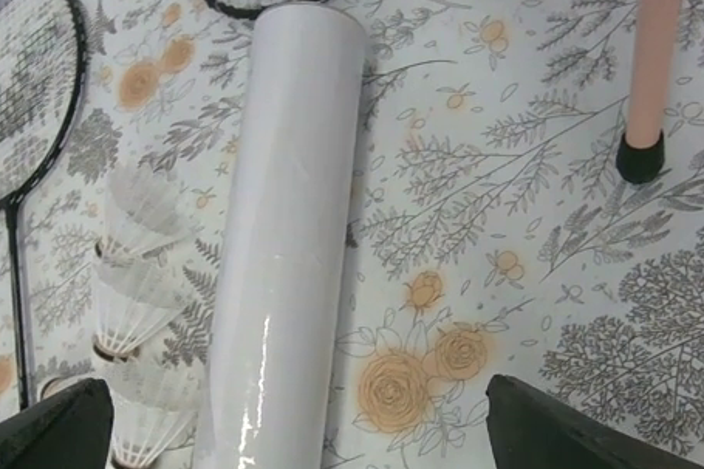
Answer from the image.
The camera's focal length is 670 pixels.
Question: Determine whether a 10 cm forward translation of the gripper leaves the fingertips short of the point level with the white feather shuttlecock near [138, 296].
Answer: yes

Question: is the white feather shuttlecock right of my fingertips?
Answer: no

